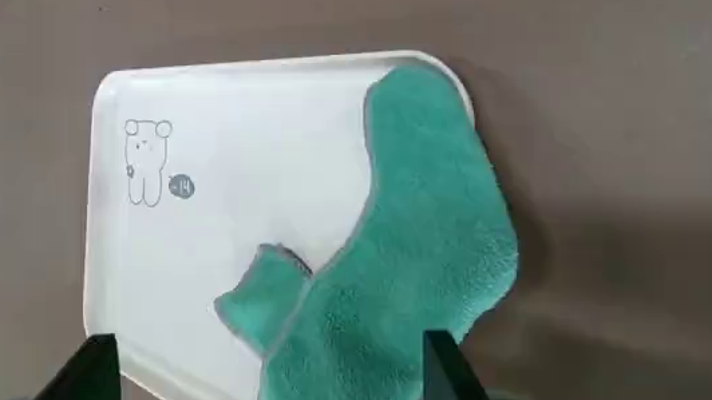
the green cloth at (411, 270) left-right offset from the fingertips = Right 5 centimetres.
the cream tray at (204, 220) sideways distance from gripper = Left 6 centimetres.
